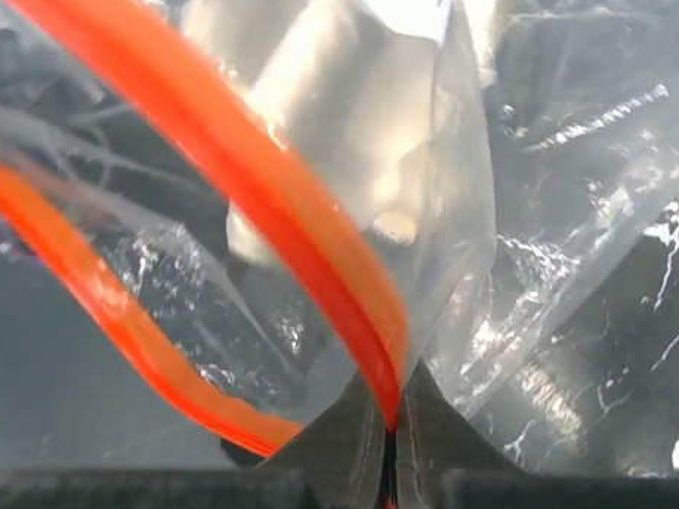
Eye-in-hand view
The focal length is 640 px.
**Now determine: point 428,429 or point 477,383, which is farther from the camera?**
I'd go with point 477,383.

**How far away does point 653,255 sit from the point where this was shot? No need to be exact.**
0.38 metres, roughly.

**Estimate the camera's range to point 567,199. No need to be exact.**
Somewhere near 0.39 metres.

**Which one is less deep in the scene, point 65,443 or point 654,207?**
It's point 654,207.

